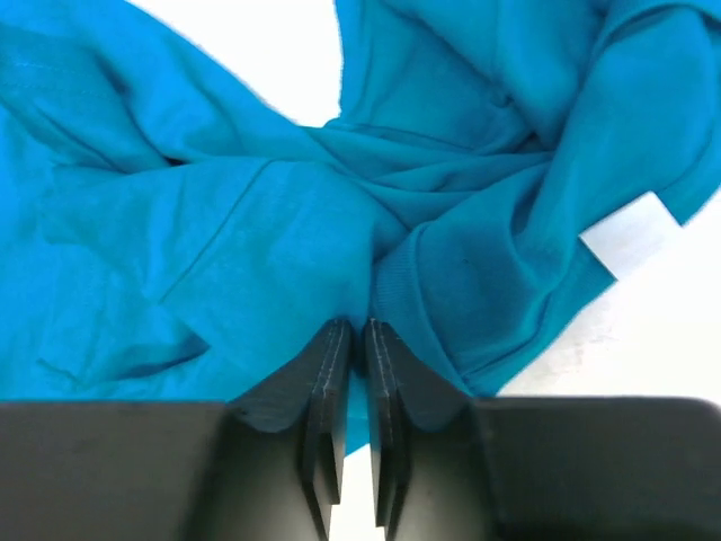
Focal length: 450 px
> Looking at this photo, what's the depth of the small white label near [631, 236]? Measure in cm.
Estimated at 13.7 centimetres.
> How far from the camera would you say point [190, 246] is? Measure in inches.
Depth: 6.1 inches.
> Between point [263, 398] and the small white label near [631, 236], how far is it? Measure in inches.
About 4.8 inches apart.
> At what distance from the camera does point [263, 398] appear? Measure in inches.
Roughly 3.2 inches.
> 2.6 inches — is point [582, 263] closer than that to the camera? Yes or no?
no
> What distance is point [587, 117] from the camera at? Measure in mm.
I'd estimate 124 millimetres.
